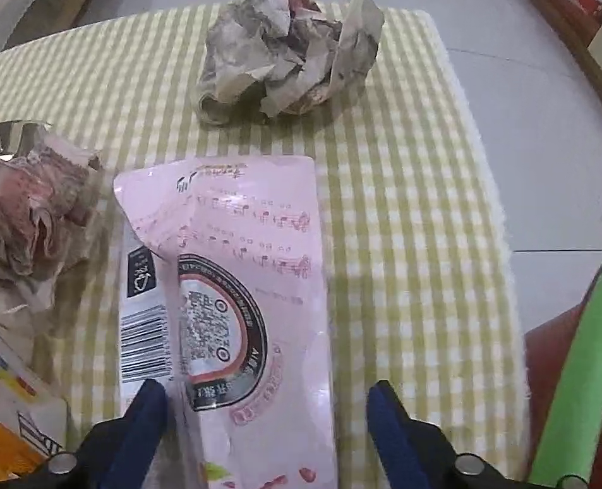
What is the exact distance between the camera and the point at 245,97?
0.15 m

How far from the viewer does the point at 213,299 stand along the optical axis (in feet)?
0.31

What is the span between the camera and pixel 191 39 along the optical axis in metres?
0.21

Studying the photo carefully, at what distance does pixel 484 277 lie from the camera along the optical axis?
0.15 meters

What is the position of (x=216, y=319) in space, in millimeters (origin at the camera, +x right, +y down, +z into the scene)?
(-20, 18, 91)

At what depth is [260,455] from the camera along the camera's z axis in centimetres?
7.8

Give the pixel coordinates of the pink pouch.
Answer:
(249, 321)

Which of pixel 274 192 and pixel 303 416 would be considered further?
pixel 274 192

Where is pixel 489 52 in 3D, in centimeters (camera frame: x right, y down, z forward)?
(53.9, -55.8, 91.5)

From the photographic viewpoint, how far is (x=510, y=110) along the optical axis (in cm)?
81.7

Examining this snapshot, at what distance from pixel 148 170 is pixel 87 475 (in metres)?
0.10

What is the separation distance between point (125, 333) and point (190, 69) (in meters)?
0.15

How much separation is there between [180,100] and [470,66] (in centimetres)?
94.2

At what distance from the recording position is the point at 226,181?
0.412ft

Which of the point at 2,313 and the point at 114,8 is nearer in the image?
the point at 2,313

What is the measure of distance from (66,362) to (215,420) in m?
0.09

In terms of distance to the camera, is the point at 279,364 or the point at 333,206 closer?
the point at 279,364

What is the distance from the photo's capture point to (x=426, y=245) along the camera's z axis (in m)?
0.15
